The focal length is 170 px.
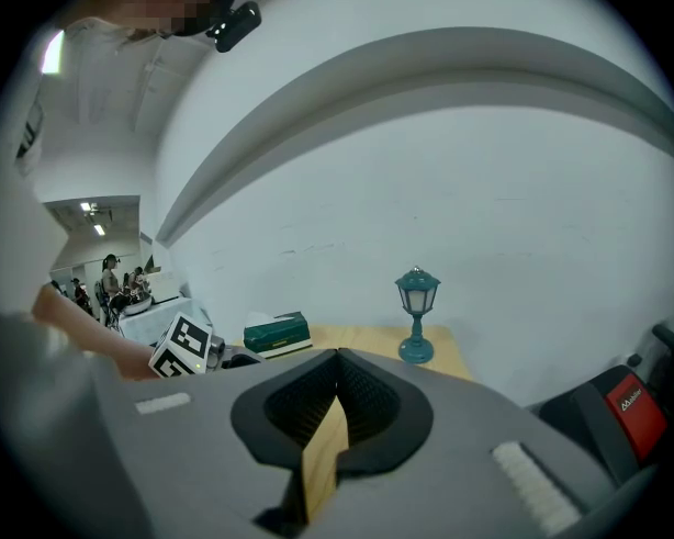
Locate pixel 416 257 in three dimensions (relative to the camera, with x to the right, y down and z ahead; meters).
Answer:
(0.217, -0.033, 0.426)

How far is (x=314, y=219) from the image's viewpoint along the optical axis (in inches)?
21.14

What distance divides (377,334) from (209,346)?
1.308ft

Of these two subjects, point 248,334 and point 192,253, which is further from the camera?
point 192,253

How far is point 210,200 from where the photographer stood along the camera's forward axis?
81.7 centimetres

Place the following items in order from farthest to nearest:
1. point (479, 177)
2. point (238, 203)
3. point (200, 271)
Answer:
point (200, 271) → point (238, 203) → point (479, 177)

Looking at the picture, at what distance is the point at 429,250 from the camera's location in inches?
16.02

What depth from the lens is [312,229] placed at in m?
0.550

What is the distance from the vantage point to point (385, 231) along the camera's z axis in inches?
17.64

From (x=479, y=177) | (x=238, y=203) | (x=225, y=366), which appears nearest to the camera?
(x=225, y=366)

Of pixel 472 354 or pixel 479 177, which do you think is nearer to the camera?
pixel 479 177

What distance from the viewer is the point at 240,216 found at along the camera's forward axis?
702 millimetres

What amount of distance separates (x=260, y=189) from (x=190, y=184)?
0.527 meters

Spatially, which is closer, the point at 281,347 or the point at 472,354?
the point at 281,347

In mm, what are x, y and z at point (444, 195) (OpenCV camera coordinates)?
(275, -188, 361)

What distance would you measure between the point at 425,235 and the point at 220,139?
80.9 centimetres

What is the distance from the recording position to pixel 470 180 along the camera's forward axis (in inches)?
12.65

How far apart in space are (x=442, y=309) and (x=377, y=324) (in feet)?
0.679

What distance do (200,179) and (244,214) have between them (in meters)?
0.383

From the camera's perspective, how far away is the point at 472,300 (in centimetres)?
37.6

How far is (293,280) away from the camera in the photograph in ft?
2.073

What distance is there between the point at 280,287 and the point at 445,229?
620mm

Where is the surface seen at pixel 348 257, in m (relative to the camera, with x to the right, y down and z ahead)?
(0.036, -0.038, 0.513)
